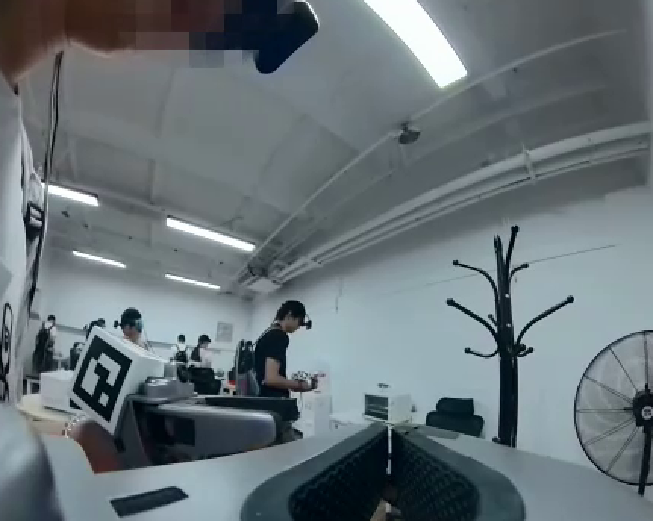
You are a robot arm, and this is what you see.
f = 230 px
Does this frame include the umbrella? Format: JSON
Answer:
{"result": false}
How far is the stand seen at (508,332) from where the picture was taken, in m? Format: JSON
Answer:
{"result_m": 0.48}
